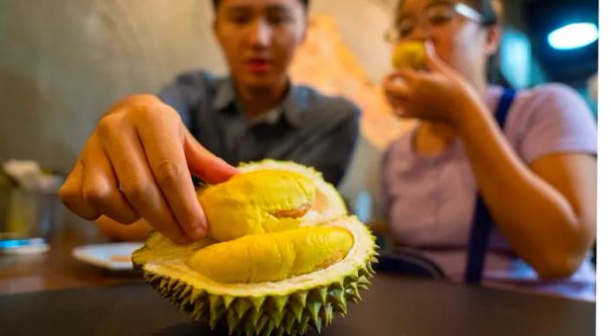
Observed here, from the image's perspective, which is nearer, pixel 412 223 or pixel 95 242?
pixel 95 242

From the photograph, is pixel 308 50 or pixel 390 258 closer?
pixel 390 258

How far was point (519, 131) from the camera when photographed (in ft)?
2.83

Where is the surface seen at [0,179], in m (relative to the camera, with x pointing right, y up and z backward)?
(-0.37, -0.01, -0.57)

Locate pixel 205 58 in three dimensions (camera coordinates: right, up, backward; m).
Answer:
(-0.18, 0.20, -0.87)

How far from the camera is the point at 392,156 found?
1058 mm

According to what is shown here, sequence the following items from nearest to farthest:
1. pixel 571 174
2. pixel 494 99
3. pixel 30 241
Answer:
pixel 30 241, pixel 571 174, pixel 494 99

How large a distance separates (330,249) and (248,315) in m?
0.08

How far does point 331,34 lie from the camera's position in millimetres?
1113

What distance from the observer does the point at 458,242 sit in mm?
875

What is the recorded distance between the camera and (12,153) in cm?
60

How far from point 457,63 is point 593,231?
38 centimetres

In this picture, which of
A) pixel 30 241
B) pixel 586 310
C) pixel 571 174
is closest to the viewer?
pixel 586 310

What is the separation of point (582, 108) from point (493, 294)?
0.43 m

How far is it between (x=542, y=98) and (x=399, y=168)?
30 centimetres

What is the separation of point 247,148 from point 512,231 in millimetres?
462

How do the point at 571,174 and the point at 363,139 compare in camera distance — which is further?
the point at 363,139

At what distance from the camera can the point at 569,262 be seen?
0.78 meters

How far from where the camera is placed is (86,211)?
0.40m

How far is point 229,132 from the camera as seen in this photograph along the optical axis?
2.46ft

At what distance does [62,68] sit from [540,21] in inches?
32.3

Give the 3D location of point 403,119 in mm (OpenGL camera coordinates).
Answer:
(213, 106, -1046)

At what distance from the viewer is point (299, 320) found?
1.13 ft
